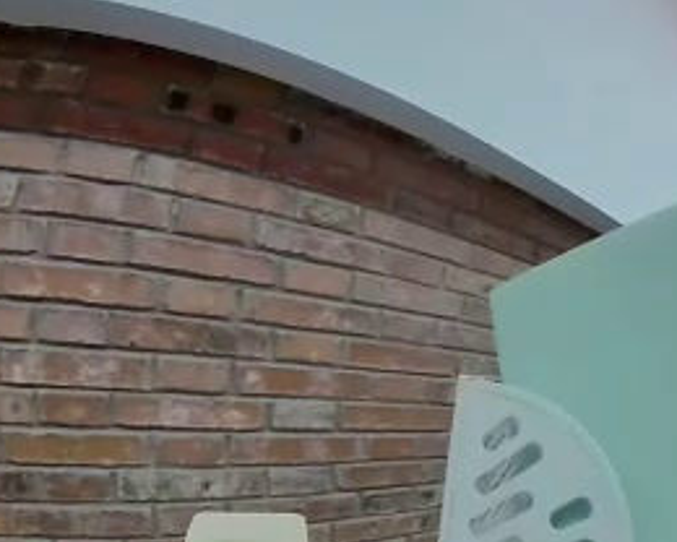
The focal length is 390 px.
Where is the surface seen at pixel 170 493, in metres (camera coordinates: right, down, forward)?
(-0.293, 0.326, 0.596)

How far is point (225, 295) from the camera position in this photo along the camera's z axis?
2.157 ft

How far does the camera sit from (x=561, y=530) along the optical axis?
0.406ft

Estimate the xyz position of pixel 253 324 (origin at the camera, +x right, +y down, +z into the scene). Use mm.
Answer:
(-136, 81, 667)

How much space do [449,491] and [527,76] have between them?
2.564 feet

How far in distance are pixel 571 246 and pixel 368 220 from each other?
546 mm

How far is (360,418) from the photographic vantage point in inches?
27.58

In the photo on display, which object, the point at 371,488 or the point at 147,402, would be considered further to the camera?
the point at 371,488

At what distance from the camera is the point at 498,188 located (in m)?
0.831

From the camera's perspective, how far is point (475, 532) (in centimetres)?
16.2

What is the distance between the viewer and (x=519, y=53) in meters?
0.703

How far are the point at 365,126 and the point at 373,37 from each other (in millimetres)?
165

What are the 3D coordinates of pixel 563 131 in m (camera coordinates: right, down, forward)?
(0.426, -0.313, 0.731)

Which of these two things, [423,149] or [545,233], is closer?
[423,149]

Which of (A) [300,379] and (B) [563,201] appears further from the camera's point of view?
(B) [563,201]

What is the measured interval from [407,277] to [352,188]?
7.34 inches

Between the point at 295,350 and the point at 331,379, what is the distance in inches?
3.18

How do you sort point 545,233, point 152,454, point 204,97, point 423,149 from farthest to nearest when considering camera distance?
point 545,233
point 423,149
point 204,97
point 152,454

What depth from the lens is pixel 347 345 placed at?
0.709 metres

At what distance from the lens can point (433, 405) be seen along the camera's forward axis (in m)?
0.747

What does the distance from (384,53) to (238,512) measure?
2.491ft

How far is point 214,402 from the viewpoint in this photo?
0.635 m

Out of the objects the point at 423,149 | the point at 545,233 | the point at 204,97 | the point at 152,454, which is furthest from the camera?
the point at 545,233
